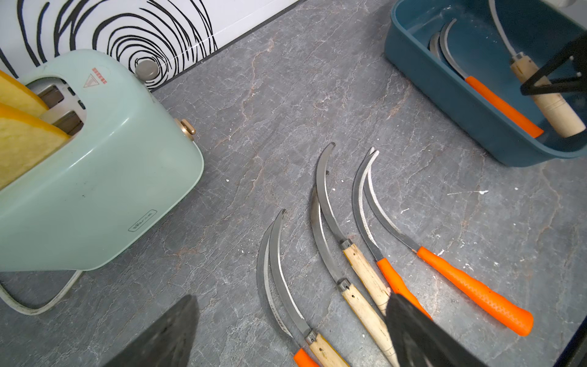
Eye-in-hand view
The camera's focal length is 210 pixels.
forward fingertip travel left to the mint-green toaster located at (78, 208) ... 4.3 inches.
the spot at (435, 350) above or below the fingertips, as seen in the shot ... Below.
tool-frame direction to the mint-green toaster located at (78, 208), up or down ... Down.
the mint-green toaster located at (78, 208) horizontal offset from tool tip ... 8.3 inches to the left.
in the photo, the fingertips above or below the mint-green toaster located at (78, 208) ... Below.
